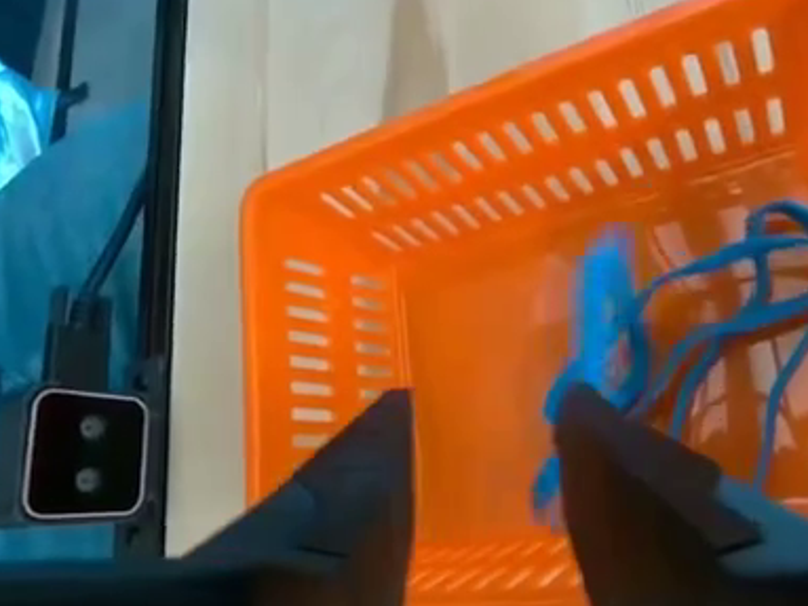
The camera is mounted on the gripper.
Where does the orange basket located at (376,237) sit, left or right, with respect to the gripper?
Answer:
left
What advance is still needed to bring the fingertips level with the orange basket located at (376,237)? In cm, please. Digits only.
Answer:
10.7
